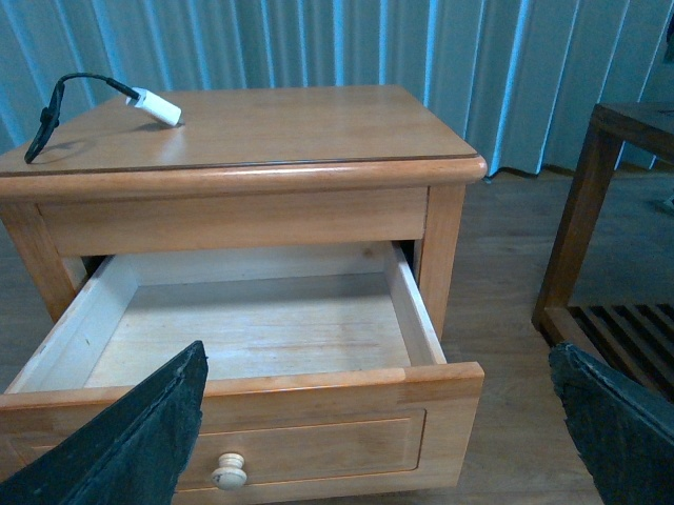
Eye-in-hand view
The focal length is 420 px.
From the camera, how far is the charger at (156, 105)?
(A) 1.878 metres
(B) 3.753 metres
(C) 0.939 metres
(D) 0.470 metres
D
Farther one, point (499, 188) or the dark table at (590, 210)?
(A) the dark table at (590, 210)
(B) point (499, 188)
B
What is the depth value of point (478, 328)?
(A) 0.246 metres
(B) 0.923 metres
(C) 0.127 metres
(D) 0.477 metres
B
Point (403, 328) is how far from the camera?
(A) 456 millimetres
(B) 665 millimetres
A
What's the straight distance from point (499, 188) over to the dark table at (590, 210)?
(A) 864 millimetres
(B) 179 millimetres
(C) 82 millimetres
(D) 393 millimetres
A
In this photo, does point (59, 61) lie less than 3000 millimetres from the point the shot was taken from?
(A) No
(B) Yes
B
